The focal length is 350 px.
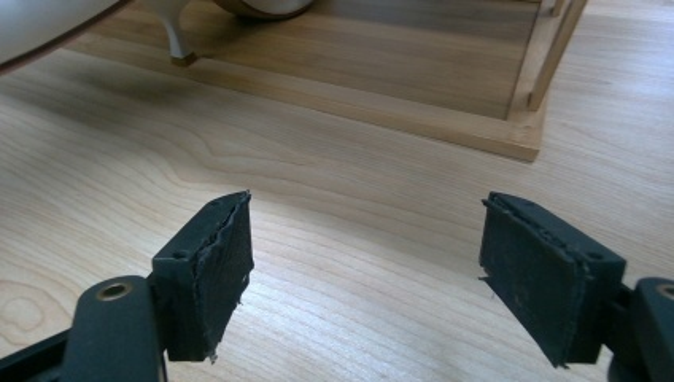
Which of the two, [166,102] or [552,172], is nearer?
[552,172]

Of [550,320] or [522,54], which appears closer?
[550,320]

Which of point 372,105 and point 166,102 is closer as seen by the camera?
point 372,105

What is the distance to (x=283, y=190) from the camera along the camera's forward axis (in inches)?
7.58

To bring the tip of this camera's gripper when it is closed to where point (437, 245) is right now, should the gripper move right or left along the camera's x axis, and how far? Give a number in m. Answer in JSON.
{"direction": "right", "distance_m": 0.039}

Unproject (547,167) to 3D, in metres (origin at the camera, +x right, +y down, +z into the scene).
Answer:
(0.115, -0.012, 0.187)

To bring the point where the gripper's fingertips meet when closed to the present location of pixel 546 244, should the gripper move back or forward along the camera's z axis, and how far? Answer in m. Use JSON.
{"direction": "back", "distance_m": 0.041}

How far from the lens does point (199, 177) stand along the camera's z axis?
0.205 metres

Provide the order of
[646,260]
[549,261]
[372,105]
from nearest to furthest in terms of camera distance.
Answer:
[549,261] → [646,260] → [372,105]

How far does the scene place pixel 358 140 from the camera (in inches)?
8.42

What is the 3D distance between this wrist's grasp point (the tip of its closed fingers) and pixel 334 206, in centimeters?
7.1

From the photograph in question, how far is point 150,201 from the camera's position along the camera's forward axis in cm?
19.6

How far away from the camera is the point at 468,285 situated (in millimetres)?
147

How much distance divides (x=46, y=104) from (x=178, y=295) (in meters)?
0.305

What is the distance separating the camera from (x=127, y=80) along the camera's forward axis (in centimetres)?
28.9

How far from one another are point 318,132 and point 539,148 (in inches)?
5.01

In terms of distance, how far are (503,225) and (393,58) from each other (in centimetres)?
21.3

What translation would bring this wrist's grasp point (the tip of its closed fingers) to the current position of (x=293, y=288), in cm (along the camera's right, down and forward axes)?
(-2.8, 3.7, 4.1)

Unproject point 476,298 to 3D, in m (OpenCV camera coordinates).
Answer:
(0.058, 0.045, 0.143)

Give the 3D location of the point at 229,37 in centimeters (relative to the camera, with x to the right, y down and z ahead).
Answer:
(-9.8, -14.1, 31.7)

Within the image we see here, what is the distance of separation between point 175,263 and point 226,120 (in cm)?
19.4

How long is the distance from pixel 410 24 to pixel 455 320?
0.257 metres

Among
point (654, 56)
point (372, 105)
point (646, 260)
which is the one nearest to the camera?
point (646, 260)

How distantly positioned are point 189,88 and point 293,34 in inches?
4.10

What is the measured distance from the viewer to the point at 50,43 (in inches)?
7.17

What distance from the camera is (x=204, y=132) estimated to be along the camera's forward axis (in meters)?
0.233

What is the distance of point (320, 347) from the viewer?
0.135 m
